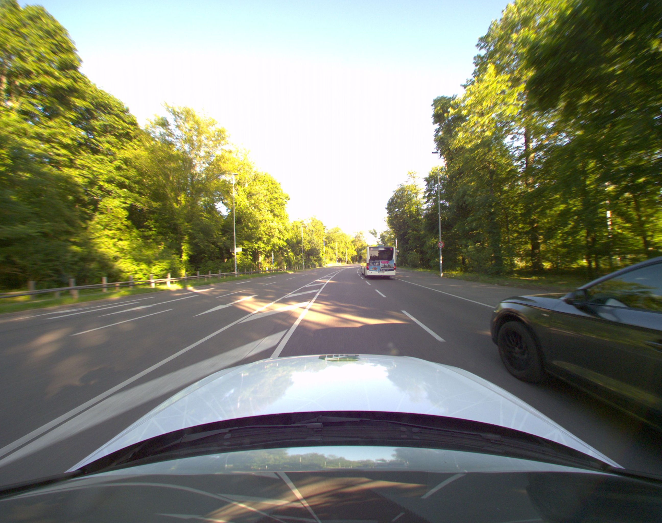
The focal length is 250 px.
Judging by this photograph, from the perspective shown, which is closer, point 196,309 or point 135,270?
point 196,309

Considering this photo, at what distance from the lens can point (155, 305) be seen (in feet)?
32.9

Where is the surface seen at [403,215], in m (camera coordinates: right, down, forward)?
(12.46, -8.06, 45.65)

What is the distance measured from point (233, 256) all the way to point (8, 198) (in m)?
25.1

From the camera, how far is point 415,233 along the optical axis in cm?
4699

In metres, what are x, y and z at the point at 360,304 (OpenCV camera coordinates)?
(0.93, 1.64, 9.26)

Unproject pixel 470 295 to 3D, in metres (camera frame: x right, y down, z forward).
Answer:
(6.06, 1.58, 11.13)

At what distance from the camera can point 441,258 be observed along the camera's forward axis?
28.4m

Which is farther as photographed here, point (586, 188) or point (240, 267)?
point (240, 267)

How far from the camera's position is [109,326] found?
6469mm

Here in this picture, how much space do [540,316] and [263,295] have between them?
11.4 m

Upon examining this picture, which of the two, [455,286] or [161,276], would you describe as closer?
[455,286]

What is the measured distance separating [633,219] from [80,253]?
1368 inches

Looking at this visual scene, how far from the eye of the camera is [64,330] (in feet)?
20.2

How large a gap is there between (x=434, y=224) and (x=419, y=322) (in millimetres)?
24855

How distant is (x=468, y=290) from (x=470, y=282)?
628cm

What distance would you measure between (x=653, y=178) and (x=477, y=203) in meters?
8.30

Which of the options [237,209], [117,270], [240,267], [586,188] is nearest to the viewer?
[586,188]

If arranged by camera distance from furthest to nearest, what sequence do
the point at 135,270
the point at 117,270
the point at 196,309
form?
the point at 135,270
the point at 117,270
the point at 196,309

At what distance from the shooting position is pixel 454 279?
2169cm

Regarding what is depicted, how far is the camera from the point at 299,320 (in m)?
6.78

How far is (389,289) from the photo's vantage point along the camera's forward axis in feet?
45.4

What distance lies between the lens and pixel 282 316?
7387mm
